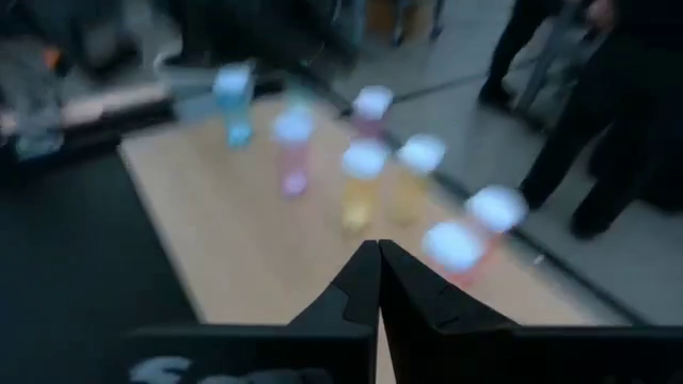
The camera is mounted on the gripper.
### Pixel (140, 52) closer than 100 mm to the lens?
No

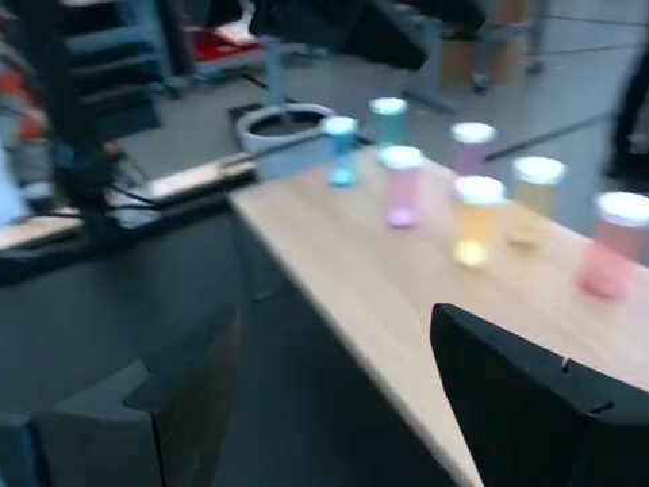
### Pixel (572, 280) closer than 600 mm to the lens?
Yes

